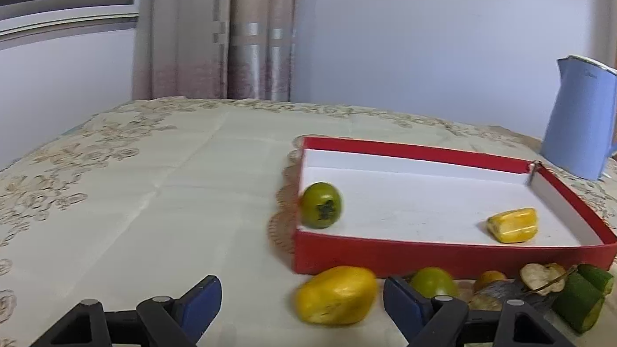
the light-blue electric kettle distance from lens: 46 centimetres
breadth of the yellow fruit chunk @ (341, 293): 5 centimetres
